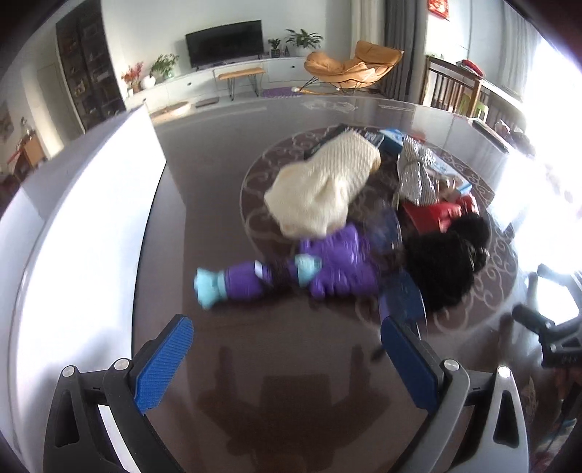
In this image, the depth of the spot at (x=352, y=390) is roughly 12 cm.
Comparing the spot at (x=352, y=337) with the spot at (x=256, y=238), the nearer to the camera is the spot at (x=352, y=337).
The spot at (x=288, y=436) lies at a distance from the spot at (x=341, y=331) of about 8 cm.
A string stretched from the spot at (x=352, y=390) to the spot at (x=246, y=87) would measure 266 cm.
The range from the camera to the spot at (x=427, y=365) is 6 cm.
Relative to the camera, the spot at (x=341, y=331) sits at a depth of 14 cm.
